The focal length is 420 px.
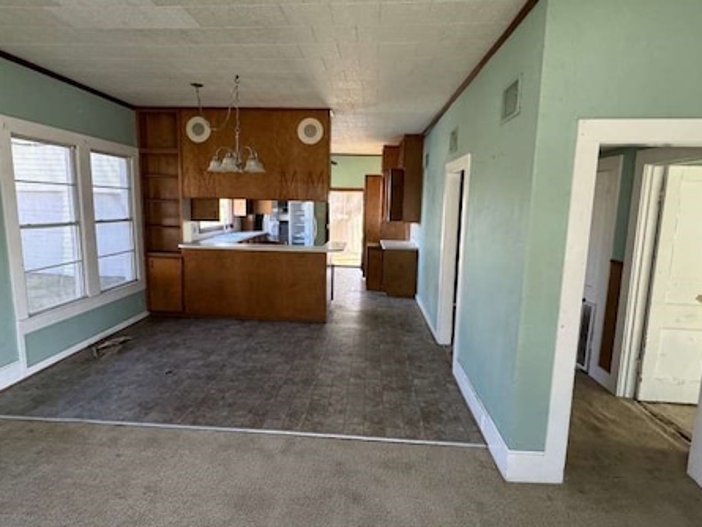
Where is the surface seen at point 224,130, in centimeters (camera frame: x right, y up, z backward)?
(-162, 170, -533)

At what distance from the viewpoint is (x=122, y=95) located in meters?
4.66

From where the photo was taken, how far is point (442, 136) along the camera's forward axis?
515 centimetres

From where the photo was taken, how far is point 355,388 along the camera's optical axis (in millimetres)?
3576

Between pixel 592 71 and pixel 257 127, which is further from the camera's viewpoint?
pixel 257 127

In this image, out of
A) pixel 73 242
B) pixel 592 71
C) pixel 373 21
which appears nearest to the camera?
pixel 592 71

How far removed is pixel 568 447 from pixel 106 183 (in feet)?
17.2

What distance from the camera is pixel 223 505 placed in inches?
85.4

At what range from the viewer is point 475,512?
2.19 meters

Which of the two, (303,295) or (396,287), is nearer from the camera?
(303,295)

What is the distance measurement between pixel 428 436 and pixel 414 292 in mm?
4326

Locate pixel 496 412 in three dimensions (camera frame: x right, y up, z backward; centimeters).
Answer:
(91, -94, -266)

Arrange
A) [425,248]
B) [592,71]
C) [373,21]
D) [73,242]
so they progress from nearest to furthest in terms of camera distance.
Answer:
[592,71] < [373,21] < [73,242] < [425,248]

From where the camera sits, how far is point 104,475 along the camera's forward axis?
237 centimetres

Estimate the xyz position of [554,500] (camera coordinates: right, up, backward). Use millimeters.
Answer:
(1093, -1280, -2291)

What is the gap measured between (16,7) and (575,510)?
14.1ft

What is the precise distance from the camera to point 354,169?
10058mm

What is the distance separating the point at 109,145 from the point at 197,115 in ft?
3.68

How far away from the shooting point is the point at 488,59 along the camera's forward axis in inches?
123

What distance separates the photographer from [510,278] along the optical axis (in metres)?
2.51

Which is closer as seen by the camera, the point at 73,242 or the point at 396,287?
the point at 73,242

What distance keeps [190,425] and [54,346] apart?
6.62ft

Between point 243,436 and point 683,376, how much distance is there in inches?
139
